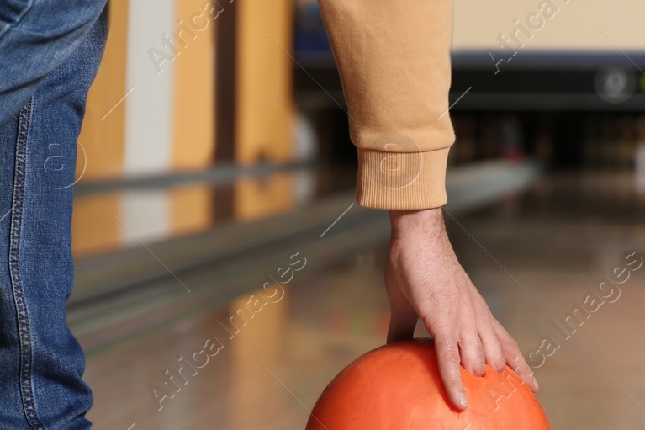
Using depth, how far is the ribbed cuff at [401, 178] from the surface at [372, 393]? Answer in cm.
Around 19.4 cm, point to point.
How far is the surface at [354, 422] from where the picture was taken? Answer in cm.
It's 166.7 cm away.
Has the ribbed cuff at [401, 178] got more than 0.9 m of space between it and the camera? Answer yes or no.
Yes
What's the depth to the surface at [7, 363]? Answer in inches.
Its depth is about 67.6 in.
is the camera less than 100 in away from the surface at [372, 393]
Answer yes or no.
Yes
